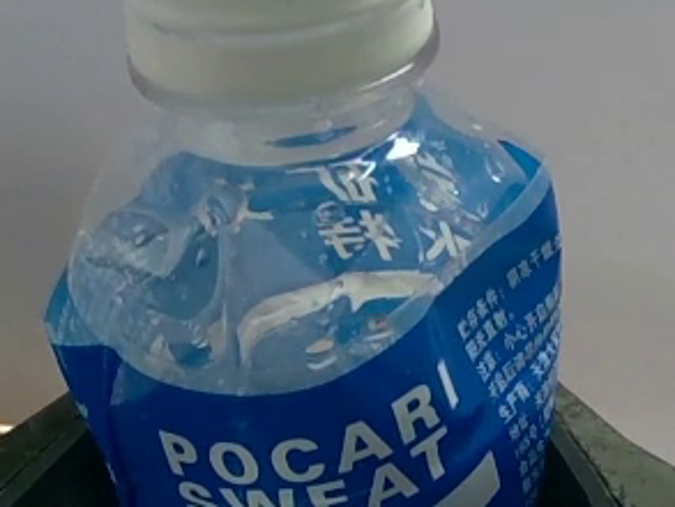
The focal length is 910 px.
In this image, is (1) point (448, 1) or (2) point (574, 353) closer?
(1) point (448, 1)

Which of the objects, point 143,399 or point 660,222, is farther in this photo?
point 660,222

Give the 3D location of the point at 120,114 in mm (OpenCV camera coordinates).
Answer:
(-67, -43, 282)

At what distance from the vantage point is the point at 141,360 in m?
0.09

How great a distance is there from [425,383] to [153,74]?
4.2 centimetres

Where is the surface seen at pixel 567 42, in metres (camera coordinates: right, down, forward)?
(0.085, -0.077, 0.332)

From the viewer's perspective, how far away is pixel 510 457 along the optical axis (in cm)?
10.4

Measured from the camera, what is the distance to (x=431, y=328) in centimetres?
9.1

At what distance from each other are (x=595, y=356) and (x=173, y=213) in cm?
33.4

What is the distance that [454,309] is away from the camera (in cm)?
9.3

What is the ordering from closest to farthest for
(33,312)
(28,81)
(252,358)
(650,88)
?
(252,358) < (28,81) < (33,312) < (650,88)

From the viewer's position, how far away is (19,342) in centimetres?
29.7

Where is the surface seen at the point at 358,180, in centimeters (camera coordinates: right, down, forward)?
(0.2, -0.8, 9.6)

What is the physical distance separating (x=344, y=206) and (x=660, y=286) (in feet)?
1.10

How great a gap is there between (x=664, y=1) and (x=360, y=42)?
28.6 centimetres

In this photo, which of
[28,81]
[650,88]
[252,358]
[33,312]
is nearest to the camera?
[252,358]

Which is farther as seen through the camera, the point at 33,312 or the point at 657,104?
the point at 657,104

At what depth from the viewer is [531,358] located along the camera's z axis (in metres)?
0.10

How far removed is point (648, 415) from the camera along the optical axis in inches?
16.87

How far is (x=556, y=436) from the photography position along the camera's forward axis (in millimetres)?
111

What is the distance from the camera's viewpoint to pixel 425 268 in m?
0.09

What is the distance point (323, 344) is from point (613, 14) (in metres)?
0.28

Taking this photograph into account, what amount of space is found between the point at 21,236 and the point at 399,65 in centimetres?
21.6
